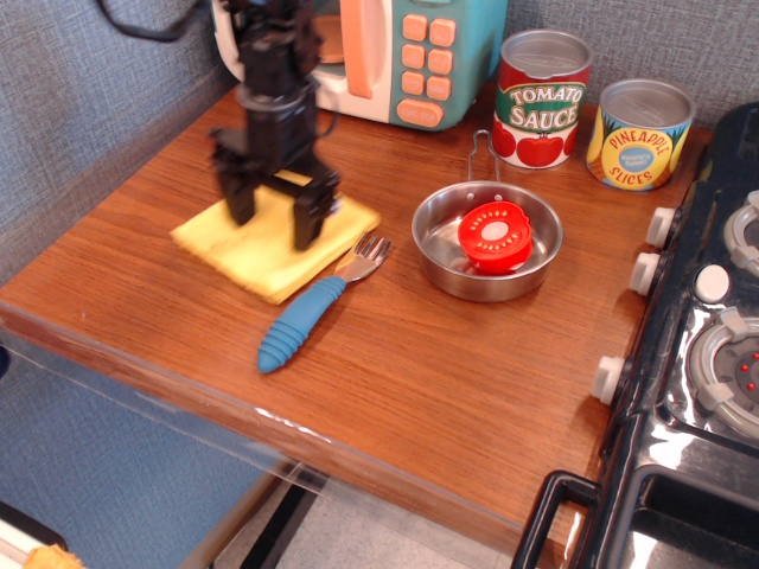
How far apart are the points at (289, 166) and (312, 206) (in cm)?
3.0
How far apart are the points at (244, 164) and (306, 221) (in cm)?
6.2
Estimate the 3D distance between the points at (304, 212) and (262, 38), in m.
0.112
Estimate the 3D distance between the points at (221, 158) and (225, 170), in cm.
1.0
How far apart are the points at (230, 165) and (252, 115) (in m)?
0.053
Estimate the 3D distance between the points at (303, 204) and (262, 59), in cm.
9.5
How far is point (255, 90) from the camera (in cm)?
43.7
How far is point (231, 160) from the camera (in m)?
0.493
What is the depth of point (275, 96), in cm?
43.6
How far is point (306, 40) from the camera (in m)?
0.426
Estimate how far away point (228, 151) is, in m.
0.493
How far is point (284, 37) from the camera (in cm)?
42.6
